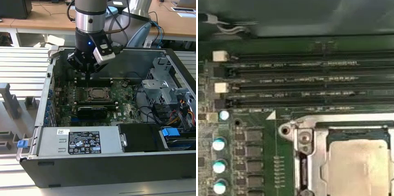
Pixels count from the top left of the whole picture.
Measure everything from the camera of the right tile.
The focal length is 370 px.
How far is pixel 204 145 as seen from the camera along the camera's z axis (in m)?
0.242

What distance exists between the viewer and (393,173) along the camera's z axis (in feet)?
0.803

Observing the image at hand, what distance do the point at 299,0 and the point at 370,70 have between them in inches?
3.74

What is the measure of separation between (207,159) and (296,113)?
68 mm

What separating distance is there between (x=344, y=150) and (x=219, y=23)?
11.4 cm

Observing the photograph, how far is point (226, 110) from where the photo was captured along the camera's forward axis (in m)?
0.243

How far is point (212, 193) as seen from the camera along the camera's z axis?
242mm

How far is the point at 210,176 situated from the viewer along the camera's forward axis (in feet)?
0.795

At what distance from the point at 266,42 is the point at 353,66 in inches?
2.39

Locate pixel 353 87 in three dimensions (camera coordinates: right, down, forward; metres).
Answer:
(0.038, -0.007, 0.249)

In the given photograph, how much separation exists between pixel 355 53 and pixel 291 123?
6.4 centimetres

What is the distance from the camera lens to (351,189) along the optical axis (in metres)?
0.241

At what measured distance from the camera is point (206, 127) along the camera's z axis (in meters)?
0.243

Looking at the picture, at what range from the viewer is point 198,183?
9.52 inches

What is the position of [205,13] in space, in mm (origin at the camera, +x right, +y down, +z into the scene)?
(-48, -45, 191)

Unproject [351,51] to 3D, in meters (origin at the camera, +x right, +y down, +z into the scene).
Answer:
(0.037, -0.031, 0.249)

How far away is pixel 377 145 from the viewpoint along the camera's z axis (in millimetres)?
243

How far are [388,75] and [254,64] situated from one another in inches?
3.55
